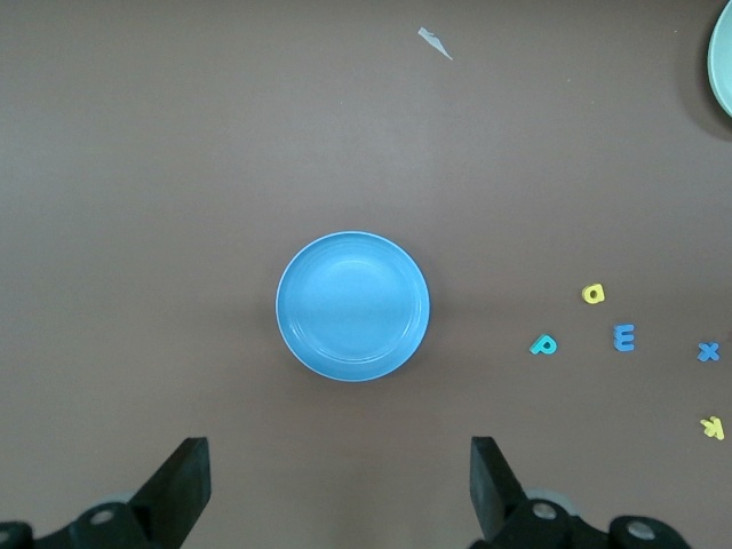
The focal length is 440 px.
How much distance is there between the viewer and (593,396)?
61.0 centimetres

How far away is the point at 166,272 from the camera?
0.589 m

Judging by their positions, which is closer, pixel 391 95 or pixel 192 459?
pixel 192 459

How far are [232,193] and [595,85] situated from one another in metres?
0.479

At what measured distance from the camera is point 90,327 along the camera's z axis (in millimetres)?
602

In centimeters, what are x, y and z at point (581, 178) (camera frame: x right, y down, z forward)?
(27.3, -12.9, 56.7)

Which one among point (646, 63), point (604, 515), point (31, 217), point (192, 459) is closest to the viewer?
point (192, 459)

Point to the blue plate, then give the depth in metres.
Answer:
(352, 307), 0.589 metres

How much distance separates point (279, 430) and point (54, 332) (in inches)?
13.29

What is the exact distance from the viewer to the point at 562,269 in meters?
0.584

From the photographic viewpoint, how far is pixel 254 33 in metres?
0.544

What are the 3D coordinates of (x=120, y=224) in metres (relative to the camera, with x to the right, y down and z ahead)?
(-0.328, -0.072, 0.581)

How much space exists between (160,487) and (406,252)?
48.7 centimetres

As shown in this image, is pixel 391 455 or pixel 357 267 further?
pixel 391 455

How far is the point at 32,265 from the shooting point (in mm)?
590

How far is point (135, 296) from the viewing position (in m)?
0.595

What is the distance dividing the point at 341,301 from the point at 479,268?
188 mm

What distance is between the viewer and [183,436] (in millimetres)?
624
